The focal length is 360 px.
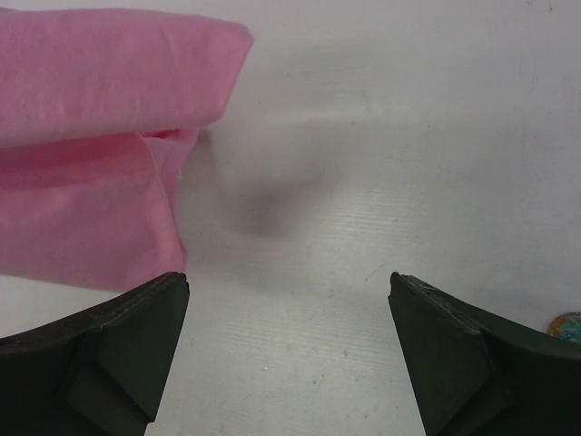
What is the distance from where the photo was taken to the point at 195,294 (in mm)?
370

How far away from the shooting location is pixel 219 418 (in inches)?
13.83

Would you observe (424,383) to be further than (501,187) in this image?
No

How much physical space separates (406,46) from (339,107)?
3.06 inches

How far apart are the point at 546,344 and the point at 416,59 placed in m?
0.301

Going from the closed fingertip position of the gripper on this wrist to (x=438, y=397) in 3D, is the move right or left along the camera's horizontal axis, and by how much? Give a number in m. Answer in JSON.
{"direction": "right", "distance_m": 0.044}

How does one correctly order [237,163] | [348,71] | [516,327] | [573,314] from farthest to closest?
[237,163] → [348,71] → [573,314] → [516,327]

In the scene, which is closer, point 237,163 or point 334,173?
point 334,173

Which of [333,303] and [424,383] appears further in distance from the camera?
[333,303]

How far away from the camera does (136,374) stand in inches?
3.83

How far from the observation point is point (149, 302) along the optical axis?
0.105 metres

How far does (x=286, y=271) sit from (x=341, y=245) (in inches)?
2.30

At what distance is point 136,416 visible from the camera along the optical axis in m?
0.098

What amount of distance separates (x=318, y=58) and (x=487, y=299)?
0.858ft

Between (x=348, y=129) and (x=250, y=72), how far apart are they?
0.402 ft

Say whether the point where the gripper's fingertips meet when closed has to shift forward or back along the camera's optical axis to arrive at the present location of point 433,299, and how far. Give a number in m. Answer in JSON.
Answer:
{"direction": "back", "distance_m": 0.045}

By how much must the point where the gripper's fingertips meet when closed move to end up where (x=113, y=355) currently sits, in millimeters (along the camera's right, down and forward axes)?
(-39, 14, -65)

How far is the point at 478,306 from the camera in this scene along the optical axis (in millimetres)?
285

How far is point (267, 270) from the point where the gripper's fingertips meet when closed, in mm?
200

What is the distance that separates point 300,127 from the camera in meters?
0.345

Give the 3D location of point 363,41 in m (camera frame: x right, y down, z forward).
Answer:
(0.070, -0.163, 0.330)

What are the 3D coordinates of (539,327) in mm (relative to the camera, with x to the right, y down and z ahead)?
(192, 85, 270)

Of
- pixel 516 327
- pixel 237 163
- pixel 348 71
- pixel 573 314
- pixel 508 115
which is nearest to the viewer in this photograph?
pixel 516 327

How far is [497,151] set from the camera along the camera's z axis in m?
0.288

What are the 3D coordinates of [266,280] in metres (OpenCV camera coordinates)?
(-0.021, 0.061, 0.345)

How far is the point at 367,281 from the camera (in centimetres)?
31.5

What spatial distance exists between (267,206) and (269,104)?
102 mm
